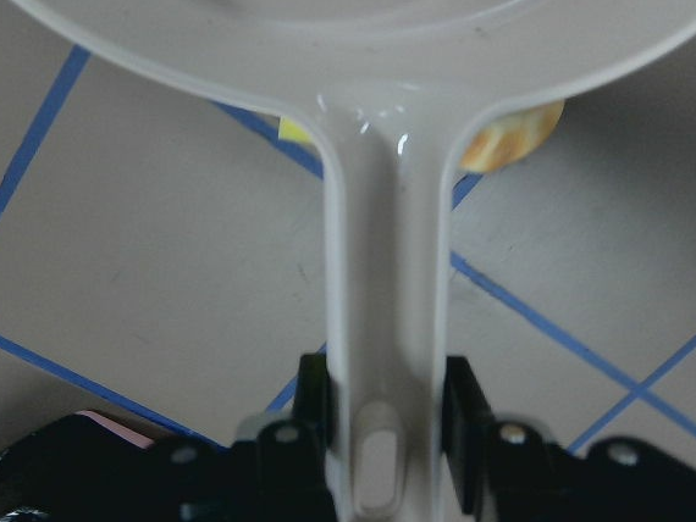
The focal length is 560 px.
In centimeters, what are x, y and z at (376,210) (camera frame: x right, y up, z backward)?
(0.7, 1.3, -14.2)

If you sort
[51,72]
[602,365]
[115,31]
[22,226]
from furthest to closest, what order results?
[602,365] → [22,226] → [51,72] → [115,31]

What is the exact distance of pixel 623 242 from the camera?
39.6 centimetres

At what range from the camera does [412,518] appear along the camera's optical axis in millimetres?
152

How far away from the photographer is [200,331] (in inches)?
15.45

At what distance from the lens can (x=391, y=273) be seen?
0.144m

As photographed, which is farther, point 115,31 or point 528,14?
point 528,14

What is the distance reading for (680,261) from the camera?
406 mm

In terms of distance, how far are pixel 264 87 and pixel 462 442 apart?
9.3 centimetres

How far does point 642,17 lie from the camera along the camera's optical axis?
5.32 inches

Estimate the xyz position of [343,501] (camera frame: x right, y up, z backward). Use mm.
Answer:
(-1, -62, -147)

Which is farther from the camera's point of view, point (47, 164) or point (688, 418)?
point (688, 418)

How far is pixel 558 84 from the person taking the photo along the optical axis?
5.23 inches

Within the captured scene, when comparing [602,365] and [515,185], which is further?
[602,365]

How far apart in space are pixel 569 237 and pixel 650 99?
101 mm

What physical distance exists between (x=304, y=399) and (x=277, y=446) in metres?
0.026

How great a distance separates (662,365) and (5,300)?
475 mm

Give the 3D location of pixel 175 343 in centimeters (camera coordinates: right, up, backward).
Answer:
(-12.1, -5.8, -39.4)

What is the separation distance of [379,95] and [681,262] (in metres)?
0.354

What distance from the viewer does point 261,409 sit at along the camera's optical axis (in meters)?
0.419

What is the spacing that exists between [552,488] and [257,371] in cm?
33.1

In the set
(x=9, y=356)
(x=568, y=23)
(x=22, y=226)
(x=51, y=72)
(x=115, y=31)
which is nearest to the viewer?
(x=115, y=31)

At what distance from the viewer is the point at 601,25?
142 millimetres
